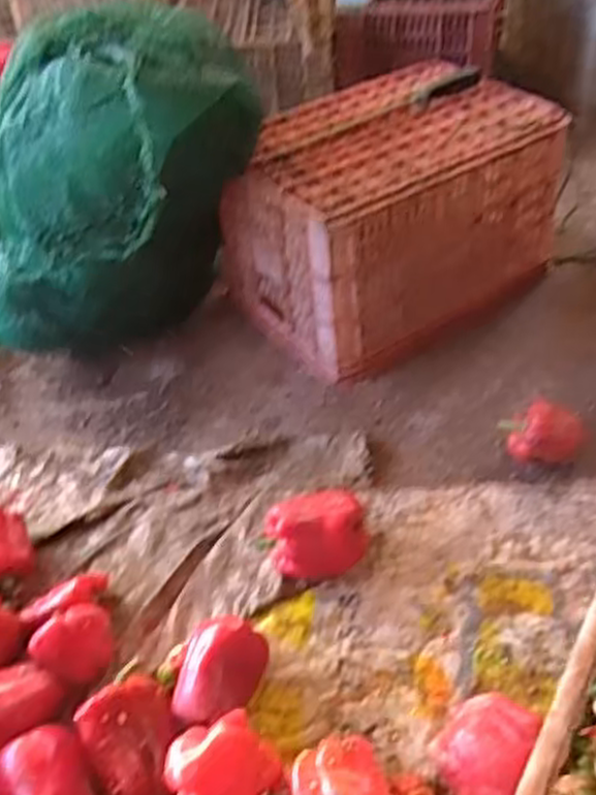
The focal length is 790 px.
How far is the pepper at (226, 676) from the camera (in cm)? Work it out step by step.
Edges: (214, 618), (214, 720)
Real span: about 10.9 cm
Apparent span = 720 - 618 = 102 px
Depth = focal length * real span / apparent span = 790 * 10.9 / 102 = 84.4 cm
